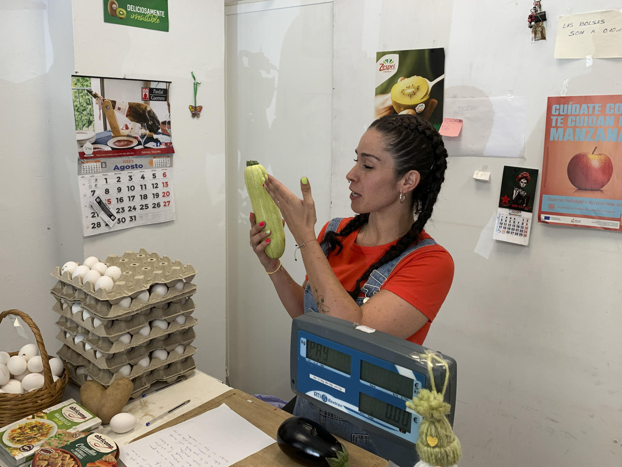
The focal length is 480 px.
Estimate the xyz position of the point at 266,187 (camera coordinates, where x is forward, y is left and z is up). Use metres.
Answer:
(1.38, 0.13, 0.13)

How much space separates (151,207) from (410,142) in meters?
1.48

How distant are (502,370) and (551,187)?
83 cm

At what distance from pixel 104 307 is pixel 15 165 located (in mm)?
1198

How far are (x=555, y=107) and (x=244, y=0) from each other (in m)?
1.79

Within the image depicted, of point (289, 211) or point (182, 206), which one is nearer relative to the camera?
point (289, 211)

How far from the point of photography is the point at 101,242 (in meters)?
2.26

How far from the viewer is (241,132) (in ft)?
9.54

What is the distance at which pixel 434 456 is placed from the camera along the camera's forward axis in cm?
64

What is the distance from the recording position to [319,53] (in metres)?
2.55

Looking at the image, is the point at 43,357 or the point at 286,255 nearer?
the point at 43,357

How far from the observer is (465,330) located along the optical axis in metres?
2.23

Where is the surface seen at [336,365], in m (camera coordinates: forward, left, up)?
(0.88, -0.05, -0.24)

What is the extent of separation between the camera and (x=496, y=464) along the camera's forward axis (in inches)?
86.1

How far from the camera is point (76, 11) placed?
1.99 m

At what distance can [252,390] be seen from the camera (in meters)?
3.13

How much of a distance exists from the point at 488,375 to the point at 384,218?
43.3 inches

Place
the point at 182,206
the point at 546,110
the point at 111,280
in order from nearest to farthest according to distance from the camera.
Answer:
the point at 111,280 < the point at 546,110 < the point at 182,206

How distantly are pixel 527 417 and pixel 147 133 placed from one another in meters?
2.19

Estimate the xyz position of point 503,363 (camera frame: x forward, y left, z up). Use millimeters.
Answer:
(2142, -858, -577)

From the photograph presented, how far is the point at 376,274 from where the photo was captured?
1.43 meters

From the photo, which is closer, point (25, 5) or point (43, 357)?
point (43, 357)

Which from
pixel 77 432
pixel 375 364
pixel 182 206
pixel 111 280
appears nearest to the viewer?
pixel 375 364
